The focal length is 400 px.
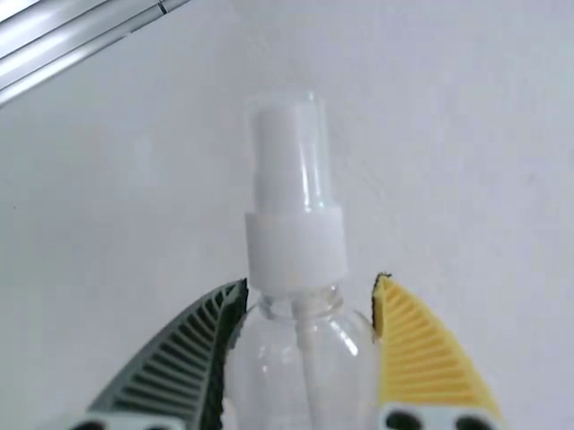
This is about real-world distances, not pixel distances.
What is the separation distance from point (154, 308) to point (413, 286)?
16.0 cm

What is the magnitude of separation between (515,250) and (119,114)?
0.273 meters

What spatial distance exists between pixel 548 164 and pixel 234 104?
211 mm

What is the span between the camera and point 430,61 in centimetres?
28.5

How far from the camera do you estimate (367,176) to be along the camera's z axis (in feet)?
0.875

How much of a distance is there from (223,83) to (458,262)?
196mm

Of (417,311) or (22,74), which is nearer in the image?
(417,311)

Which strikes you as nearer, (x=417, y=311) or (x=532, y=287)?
(x=417, y=311)

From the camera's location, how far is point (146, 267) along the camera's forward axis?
25.6 cm

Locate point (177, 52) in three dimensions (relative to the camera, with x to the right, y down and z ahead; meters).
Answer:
(-0.078, -0.115, 0.288)

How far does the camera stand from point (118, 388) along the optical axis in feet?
0.325

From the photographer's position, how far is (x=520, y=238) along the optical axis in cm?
25.4

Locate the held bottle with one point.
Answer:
(300,367)

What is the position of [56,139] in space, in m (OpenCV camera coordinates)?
(-0.156, -0.051, 0.275)

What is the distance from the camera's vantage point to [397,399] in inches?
3.84

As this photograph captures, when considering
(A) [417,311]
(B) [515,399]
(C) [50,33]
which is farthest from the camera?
(C) [50,33]

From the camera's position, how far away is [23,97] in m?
0.283

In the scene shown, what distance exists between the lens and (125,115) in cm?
27.8
